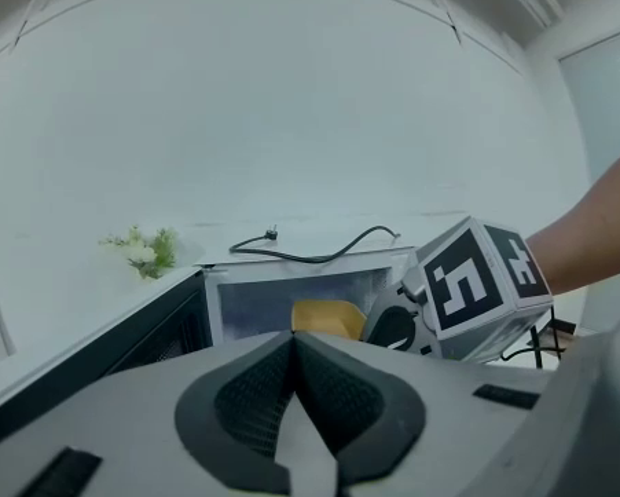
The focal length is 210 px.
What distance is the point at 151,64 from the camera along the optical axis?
424 millimetres

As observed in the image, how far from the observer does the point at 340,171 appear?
2.060 ft

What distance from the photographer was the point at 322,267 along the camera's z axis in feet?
1.026

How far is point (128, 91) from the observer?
16.61 inches

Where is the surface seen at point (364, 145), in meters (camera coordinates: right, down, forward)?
(0.191, -0.345, 0.640)

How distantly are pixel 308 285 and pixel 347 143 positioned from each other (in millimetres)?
469

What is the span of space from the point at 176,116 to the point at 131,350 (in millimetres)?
669

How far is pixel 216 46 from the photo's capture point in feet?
1.547

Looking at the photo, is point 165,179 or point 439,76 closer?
point 165,179

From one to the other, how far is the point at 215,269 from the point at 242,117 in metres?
0.504

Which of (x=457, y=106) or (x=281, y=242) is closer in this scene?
(x=281, y=242)

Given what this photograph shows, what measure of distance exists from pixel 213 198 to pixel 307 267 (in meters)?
0.401

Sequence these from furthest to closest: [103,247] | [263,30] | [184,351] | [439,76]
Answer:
[439,76], [263,30], [103,247], [184,351]

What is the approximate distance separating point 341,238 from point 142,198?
62.7 cm

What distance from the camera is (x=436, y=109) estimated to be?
2.314 ft

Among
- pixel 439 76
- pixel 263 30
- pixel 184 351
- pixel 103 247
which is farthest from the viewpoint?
pixel 439 76

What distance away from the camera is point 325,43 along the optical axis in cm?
56.1

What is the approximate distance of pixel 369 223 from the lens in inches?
26.45

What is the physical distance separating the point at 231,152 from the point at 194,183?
0.144 meters

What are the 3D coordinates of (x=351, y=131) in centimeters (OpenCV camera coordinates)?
(14.3, -38.7, 62.3)

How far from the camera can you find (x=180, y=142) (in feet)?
1.640

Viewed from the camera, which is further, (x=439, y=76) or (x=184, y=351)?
(x=439, y=76)

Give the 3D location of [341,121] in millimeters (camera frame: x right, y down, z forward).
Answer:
(111, -417, 611)
